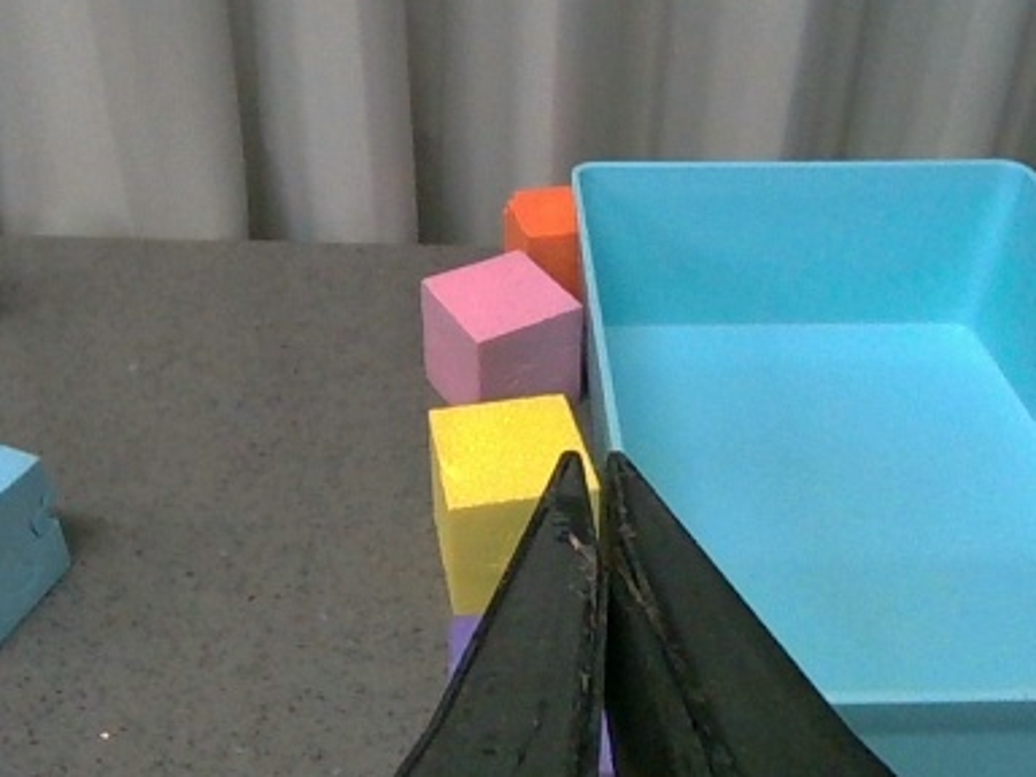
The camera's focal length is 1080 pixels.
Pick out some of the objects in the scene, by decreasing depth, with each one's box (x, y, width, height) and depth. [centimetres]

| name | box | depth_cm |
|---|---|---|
| orange cube | [505, 186, 80, 116] | 59.1 |
| pink cube | [421, 251, 162, 154] | 50.9 |
| yellow cube | [429, 397, 170, 218] | 42.9 |

